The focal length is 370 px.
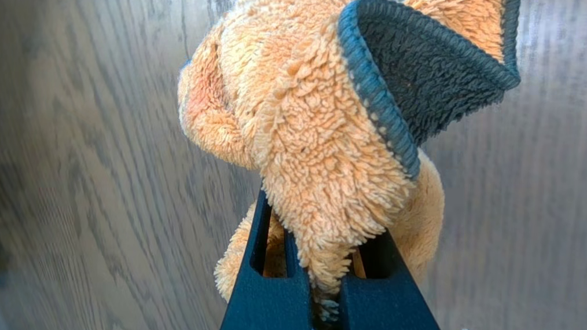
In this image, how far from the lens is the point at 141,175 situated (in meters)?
0.375

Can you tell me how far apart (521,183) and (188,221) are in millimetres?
301

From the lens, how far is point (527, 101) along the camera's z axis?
0.277m

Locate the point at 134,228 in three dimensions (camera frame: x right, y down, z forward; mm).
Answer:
(-174, 69, 394)

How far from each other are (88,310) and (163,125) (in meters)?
0.266

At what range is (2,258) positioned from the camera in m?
0.448

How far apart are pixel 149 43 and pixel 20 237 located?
29.8 cm

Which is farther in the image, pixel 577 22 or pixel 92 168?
pixel 92 168

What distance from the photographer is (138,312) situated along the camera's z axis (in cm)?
42.5

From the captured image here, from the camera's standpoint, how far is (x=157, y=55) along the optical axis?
1.110 ft

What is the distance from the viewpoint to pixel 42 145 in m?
0.392

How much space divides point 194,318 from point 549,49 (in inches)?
16.24

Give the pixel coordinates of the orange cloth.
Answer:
(313,139)

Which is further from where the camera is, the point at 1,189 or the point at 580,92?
the point at 1,189

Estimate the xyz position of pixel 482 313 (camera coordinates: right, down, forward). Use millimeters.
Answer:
(168, 133, 331)

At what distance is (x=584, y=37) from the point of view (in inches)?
10.28

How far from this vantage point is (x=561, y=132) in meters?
0.278

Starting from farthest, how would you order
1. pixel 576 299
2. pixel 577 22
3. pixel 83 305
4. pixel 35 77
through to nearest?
pixel 83 305 → pixel 35 77 → pixel 576 299 → pixel 577 22
